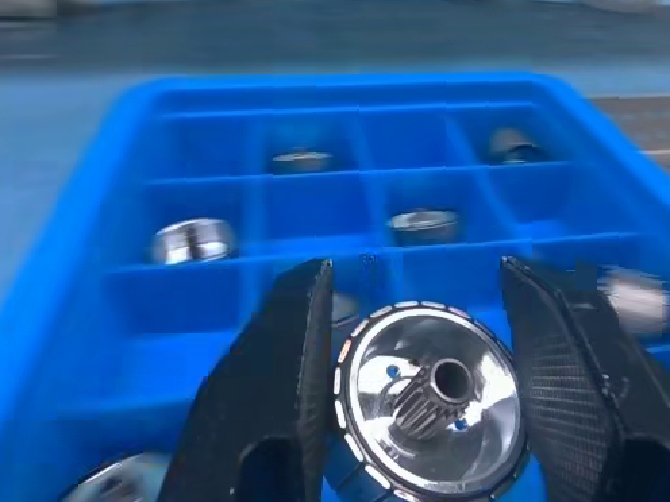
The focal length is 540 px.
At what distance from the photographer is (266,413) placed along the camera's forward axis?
0.064 meters

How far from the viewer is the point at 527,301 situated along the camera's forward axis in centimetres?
9.1

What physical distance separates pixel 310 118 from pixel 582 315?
8.40 inches

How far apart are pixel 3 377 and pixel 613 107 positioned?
327 millimetres

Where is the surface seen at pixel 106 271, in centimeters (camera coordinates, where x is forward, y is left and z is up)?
(18.3, 7.8, -0.7)

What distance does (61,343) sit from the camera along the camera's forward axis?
0.498 ft

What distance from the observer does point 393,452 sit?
8.9 centimetres

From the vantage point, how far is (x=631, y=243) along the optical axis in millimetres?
202

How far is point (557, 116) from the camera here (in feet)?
0.865

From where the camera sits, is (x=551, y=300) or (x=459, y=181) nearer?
(x=551, y=300)

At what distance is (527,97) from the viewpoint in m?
0.278

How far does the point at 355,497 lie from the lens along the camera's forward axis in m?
0.093

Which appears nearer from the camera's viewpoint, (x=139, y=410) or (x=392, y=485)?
(x=392, y=485)

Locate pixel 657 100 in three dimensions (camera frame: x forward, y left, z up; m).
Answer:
(0.309, -0.199, 0.093)

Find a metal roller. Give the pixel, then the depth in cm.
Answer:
(427, 409), 9.0 cm

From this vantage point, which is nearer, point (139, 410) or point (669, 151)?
point (139, 410)

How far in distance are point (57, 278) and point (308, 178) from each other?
0.111 meters
